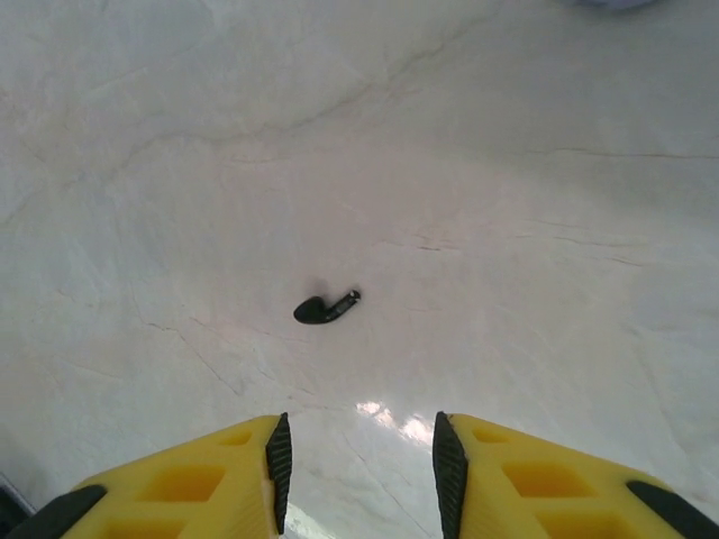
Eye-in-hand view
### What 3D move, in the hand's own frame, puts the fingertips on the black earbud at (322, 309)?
0.7 inches to the left; 1.5 inches down; 4.5 inches forward

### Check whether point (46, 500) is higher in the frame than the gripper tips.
no

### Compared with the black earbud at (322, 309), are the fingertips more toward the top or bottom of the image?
bottom

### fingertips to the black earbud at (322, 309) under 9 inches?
yes

